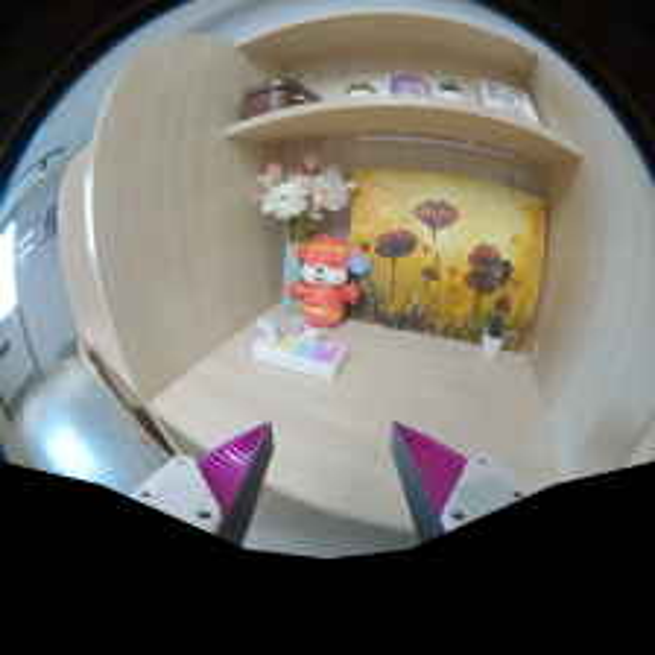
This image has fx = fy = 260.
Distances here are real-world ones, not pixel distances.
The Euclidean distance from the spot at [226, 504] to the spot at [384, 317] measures 608 mm.
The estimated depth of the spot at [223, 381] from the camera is 478 mm.
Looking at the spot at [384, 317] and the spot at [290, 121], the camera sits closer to the spot at [290, 121].
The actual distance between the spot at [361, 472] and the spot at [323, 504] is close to 71 mm.
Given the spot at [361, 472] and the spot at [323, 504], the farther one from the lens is the spot at [361, 472].
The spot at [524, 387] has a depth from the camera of 411 mm.
